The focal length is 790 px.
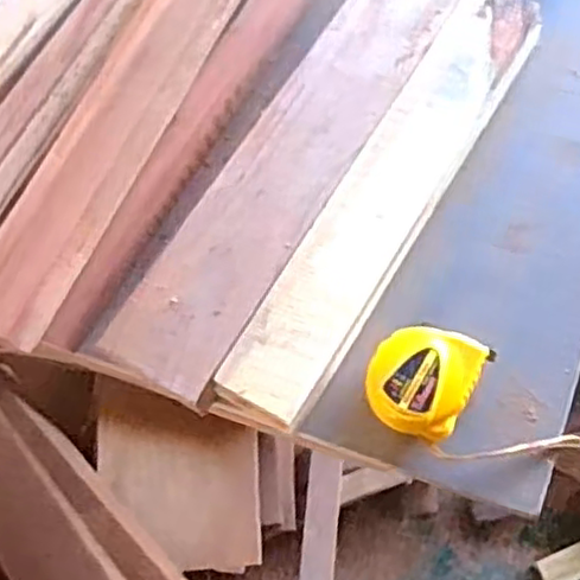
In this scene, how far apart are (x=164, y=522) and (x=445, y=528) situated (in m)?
0.483

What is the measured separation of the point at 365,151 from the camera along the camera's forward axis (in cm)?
65.5

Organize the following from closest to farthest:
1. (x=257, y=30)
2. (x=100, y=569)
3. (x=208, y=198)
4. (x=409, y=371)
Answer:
1. (x=409, y=371)
2. (x=208, y=198)
3. (x=257, y=30)
4. (x=100, y=569)

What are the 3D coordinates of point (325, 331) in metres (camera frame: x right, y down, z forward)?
(0.028, 0.032, 0.612)

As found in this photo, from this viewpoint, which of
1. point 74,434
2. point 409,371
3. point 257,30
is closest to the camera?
point 409,371

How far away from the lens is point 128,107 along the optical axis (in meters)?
0.688

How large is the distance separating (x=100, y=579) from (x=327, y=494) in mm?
379

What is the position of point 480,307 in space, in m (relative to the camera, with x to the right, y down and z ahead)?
(0.155, 0.014, 0.630)

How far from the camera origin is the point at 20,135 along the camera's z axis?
0.712m

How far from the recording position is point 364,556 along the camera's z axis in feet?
4.433

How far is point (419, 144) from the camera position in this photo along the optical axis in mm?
647

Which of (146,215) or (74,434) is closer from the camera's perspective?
(146,215)

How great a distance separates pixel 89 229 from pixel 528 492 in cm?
39.4

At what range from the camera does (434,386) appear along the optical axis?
1.882ft

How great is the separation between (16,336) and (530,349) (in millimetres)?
390

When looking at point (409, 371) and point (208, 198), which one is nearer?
point (409, 371)

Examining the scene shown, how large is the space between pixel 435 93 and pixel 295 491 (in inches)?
32.03

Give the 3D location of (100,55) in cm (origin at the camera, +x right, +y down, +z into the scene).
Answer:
(-16.7, -20.9, 73.8)

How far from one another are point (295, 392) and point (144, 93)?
287mm

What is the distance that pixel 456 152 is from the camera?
667mm

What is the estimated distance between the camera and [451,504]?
53.34 inches

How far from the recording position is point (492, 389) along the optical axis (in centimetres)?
60.7

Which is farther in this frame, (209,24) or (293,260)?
(209,24)
